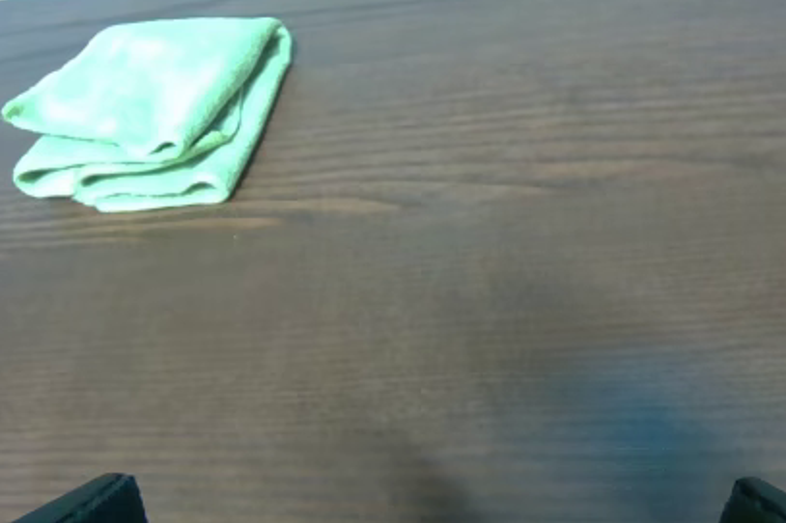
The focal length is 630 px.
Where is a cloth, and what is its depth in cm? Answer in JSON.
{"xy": [147, 112], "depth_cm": 34.0}
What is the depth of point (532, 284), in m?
0.27
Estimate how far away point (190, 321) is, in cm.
28.4
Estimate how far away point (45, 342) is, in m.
0.29
